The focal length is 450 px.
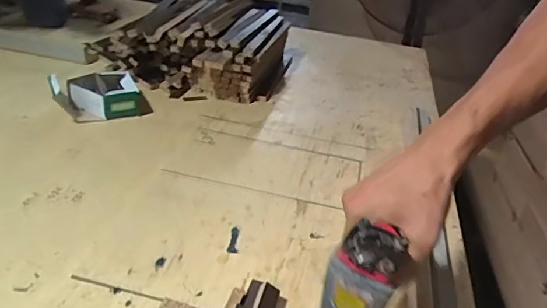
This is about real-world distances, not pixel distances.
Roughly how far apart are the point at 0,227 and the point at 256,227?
32.2 cm

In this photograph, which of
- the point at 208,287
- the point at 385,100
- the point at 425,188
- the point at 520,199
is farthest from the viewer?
the point at 520,199

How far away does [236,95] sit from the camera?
3.096 feet

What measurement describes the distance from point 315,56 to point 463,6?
3.227 feet

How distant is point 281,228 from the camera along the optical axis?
0.615m

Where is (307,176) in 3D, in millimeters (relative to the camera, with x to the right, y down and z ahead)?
(55, 37, 730)

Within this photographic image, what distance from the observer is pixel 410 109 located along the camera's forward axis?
3.287 feet

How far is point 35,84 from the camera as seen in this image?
880mm

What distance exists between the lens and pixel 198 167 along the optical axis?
0.719 m

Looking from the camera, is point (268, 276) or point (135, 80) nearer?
point (268, 276)

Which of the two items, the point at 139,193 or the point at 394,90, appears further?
the point at 394,90

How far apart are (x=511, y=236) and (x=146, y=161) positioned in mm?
1307

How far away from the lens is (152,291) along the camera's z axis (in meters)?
0.494

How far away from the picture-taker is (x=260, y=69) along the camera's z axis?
37.86 inches

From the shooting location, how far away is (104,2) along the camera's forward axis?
1.414 metres

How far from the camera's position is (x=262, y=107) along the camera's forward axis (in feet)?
3.095

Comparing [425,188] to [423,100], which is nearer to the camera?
[425,188]

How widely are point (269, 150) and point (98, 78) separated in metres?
0.358

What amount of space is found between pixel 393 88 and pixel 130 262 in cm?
82.1

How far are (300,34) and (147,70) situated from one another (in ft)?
1.984

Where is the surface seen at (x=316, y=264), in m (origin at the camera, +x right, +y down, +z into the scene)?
(0.053, 0.138, 0.555)

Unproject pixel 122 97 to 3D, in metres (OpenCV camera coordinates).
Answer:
(-0.270, -0.101, 0.796)

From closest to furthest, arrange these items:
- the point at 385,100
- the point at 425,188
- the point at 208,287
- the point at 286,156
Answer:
the point at 425,188
the point at 208,287
the point at 286,156
the point at 385,100
